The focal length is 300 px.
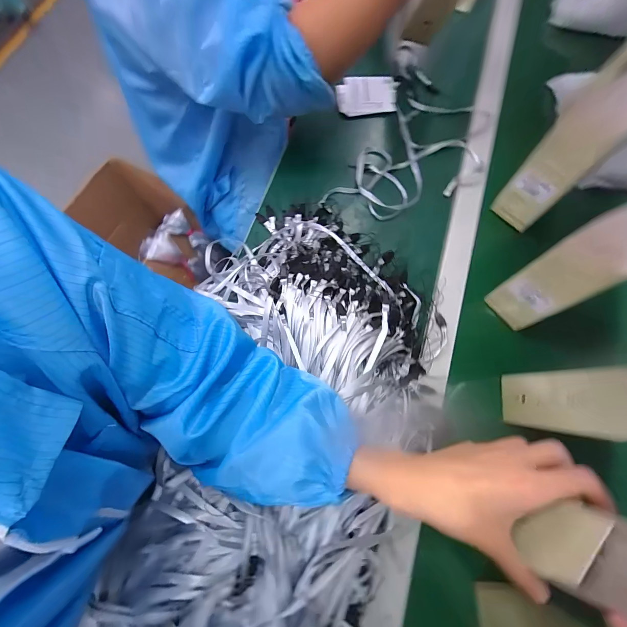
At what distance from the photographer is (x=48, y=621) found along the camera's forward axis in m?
0.236

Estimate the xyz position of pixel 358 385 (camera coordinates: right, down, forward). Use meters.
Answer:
(0.051, 0.082, 0.345)

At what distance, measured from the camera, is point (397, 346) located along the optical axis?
38.7 cm

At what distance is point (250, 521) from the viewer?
0.335m

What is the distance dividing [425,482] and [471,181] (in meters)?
0.476

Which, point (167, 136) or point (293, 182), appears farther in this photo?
point (167, 136)

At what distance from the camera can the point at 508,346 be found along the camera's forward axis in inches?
18.01

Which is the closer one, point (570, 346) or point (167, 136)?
point (570, 346)

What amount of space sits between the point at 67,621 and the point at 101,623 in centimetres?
8.1

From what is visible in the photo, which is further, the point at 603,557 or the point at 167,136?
the point at 167,136

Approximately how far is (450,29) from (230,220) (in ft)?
2.404

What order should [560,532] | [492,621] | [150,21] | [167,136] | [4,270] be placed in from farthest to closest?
[167,136], [150,21], [492,621], [560,532], [4,270]

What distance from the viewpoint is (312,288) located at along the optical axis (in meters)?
0.379

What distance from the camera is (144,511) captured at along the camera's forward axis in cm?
34.2

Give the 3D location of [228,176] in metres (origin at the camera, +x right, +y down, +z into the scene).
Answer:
(-0.188, -0.305, 0.663)

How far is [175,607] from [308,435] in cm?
24.4

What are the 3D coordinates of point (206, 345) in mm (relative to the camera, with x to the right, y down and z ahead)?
(-111, 33, 312)

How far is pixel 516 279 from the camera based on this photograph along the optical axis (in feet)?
1.233

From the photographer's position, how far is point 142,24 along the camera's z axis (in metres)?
0.413

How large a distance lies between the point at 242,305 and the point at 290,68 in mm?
311

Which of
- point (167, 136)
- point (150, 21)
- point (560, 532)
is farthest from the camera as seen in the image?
point (167, 136)

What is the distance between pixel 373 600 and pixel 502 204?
1.827ft

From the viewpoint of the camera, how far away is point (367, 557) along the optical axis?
1.118ft
